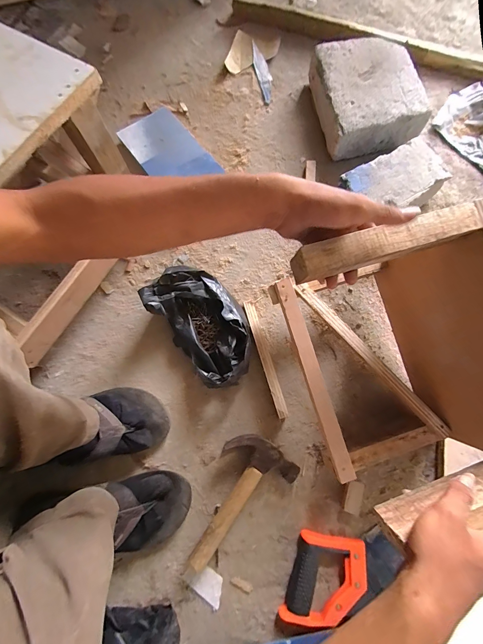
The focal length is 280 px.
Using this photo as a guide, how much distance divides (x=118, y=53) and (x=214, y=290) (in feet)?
2.252

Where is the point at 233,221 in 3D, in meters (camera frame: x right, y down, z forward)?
(-0.009, -0.105, 0.297)

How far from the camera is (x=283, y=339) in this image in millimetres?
547

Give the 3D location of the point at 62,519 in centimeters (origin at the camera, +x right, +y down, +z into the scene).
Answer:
(-22.2, 24.5, 35.2)

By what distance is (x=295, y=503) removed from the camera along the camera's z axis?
0.481 meters

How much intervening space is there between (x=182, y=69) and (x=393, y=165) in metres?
0.554

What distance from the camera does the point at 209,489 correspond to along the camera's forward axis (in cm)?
49.2

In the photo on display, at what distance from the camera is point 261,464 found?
472 mm

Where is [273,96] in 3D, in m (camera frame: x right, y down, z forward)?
(0.077, -0.538, 0.677)

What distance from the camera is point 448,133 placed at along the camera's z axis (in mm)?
642

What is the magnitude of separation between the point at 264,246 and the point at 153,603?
64.7 centimetres

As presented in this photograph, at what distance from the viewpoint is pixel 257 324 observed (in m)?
0.532

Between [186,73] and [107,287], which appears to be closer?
[107,287]

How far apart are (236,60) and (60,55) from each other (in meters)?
0.500

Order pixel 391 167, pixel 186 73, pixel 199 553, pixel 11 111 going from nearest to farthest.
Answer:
pixel 11 111 < pixel 199 553 < pixel 391 167 < pixel 186 73

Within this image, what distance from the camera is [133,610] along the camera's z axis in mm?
441

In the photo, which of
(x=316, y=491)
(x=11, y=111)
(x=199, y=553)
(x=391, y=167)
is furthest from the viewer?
(x=391, y=167)

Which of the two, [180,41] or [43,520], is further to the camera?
[180,41]

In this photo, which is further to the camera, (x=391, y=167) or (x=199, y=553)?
(x=391, y=167)

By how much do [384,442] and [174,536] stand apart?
37.8 cm

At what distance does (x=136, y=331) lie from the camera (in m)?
0.552

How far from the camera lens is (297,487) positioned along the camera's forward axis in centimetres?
48.7

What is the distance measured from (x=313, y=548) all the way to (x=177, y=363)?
382mm
